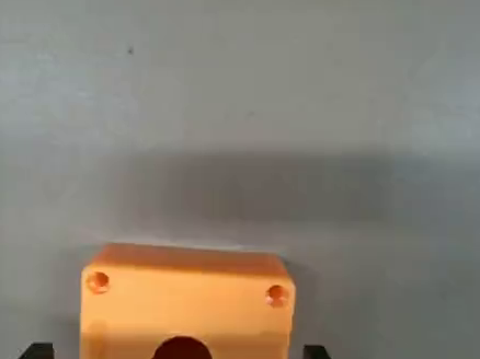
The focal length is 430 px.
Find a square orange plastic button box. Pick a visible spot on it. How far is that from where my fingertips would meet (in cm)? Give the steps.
Where the fingertips would meet: at (181, 351), depth ~ 15.6 cm
Square orange plastic button box: at (185, 327), depth ~ 15.4 cm
Forward = object depth - fingertip depth = 15.4 - 15.6 = -0.2 cm
Right of the fingertips ~ 0.2 cm
Down from the fingertips ~ -0.9 cm
Total distance = sqrt(forward**2 + right**2 + down**2) = sqrt((-0.2)**2 + 0.2**2 + (-0.9)**2) = 0.9 cm
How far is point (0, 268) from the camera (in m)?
0.182
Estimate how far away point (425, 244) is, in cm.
18.2
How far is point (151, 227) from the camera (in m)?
0.180
